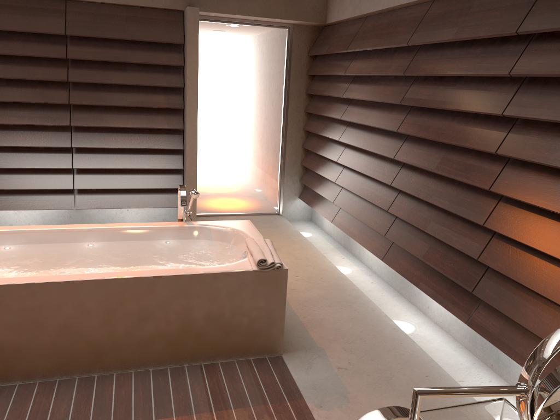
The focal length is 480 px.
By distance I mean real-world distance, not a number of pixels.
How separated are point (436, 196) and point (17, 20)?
358 centimetres

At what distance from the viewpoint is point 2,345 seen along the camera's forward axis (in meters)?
2.20

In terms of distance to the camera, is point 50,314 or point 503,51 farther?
point 503,51

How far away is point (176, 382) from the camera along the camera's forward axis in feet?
7.66

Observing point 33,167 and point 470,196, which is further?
point 33,167

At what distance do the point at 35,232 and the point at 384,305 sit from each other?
234 centimetres

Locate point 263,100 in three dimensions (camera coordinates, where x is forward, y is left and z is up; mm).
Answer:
(5031, 173, 1132)

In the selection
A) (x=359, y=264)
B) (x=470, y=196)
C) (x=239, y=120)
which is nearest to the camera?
(x=470, y=196)

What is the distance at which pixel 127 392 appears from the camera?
2243 mm

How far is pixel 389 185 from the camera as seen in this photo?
3.62m

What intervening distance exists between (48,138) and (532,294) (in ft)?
12.9

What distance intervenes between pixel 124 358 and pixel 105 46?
9.60ft

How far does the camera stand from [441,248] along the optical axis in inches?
117

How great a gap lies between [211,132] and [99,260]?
2.53 meters

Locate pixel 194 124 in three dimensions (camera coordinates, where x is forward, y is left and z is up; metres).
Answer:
(4.37, 0.77, 0.77)

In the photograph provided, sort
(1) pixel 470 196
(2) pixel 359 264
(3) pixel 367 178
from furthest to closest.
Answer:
(2) pixel 359 264, (3) pixel 367 178, (1) pixel 470 196

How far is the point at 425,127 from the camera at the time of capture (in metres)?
3.05

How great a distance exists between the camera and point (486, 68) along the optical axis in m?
2.50

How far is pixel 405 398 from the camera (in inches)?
91.4

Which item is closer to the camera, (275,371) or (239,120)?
(275,371)

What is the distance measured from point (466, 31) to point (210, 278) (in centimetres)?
190

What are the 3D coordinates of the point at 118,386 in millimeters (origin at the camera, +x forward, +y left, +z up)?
(2281, 758, -830)

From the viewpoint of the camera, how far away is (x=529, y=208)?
2323 mm
